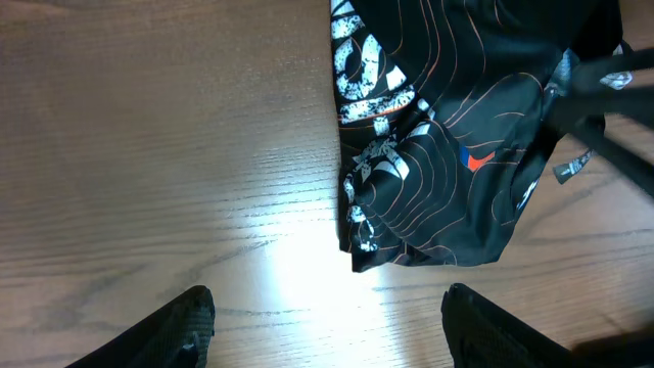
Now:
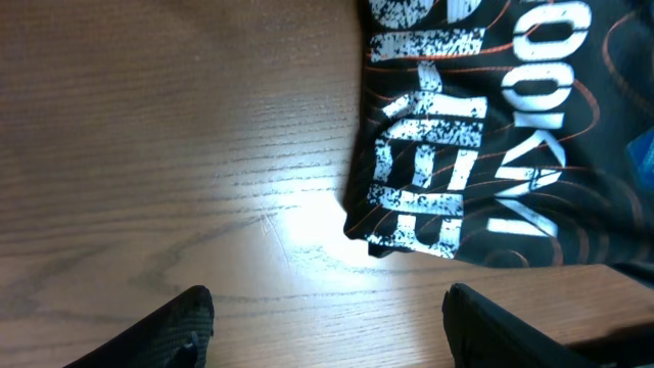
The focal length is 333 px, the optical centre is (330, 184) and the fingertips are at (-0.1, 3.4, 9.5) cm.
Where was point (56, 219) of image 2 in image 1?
[105, 244]
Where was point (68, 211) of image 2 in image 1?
[115, 237]
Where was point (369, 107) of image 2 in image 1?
[345, 156]
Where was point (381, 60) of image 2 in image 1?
[349, 122]
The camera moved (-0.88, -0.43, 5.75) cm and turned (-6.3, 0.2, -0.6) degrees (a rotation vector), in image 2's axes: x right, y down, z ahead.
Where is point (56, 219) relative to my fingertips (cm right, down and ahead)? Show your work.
Same point in image 1: (105, 244)
Lens distortion: small
With the camera's turn undone = (105, 244) rotated by (6.3, -0.2, 0.6) degrees = (106, 205)
Shift in x = 106 - 56 = 50 px
Pixels from centre = 106 - 330 = -224 px
Depth = (focal length * move right - pixels from centre * move ahead) / shift = (333 * (-0.88) - (-224) * 5.75) / 50 = (-293.04 - (-1288)) / 50 = 994.96 / 50 = 19.9 cm
Right of the camera ~ -16.6 cm
Down from the camera ~ 2.1 cm
Offset = (right, down, depth) - fingertips = (-16.6, 2.1, 19.9) - (-0.1, 3.4, 9.5) = (-16.5, -1.3, 10.4) cm
Would closing now pinch that exact spot? no
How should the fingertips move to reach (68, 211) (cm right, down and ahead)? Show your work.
Same point in image 1: (115, 237)
Lens distortion: small
With the camera's turn undone = (115, 237) rotated by (6.3, -0.2, 0.6) degrees = (115, 198)
Shift in x = 115 - 68 = 47 px
Pixels from centre = 115 - 330 = -215 px
Depth = (focal length * move right - pixels from centre * move ahead) / shift = (333 * (-0.88) - (-215) * 5.75) / 47 = (-293.04 - (-1236.25)) / 47 = 943.21 / 47 = 20.1 cm
Right of the camera ~ -16.0 cm
Down from the camera ~ 1.6 cm
Offset = (right, down, depth) - fingertips = (-16.0, 1.6, 20.1) - (-0.1, 3.4, 9.5) = (-15.9, -1.8, 10.6) cm
Would closing now pinch that exact spot? no
